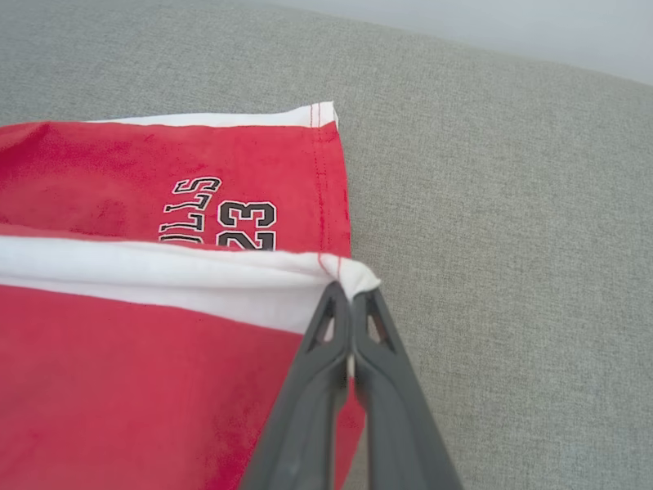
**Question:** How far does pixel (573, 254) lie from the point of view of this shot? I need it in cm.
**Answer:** About 23.8cm

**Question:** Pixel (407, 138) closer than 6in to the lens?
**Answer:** No

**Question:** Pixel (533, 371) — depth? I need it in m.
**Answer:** About 0.205m

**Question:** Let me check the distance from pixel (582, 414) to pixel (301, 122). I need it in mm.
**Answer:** About 245mm

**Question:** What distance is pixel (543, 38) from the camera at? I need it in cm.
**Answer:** About 46.7cm

